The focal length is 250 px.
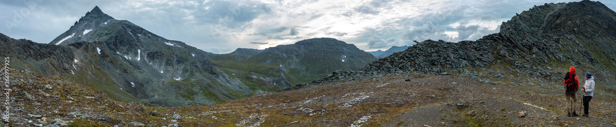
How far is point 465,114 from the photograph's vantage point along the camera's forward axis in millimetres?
20922

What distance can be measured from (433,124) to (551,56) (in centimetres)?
5892

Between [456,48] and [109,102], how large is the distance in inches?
2552

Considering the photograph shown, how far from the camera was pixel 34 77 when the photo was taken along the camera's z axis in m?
18.6

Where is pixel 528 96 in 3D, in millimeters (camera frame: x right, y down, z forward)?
(22309, 3329, 25125)

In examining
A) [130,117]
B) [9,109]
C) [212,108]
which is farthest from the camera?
[212,108]

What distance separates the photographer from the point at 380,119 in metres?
20.2

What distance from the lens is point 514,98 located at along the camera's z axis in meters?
22.6

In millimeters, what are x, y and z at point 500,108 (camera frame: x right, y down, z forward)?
(14597, 3387, 18859)

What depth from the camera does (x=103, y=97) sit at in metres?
19.8

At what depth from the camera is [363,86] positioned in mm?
44031

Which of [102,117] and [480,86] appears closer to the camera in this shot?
[102,117]

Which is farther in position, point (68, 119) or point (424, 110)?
point (424, 110)

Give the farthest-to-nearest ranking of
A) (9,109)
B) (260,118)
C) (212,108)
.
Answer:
(212,108)
(260,118)
(9,109)

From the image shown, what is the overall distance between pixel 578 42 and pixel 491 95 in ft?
226

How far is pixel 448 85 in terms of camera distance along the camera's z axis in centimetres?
3400

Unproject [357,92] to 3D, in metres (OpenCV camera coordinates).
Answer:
(7.46, 4.31, 37.41)

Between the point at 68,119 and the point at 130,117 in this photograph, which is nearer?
the point at 68,119

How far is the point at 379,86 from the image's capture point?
41.4 metres

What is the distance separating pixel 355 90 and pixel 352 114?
57.1 ft

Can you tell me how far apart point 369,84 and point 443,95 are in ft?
55.2

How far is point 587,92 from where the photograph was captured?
1473cm

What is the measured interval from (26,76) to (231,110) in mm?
17519
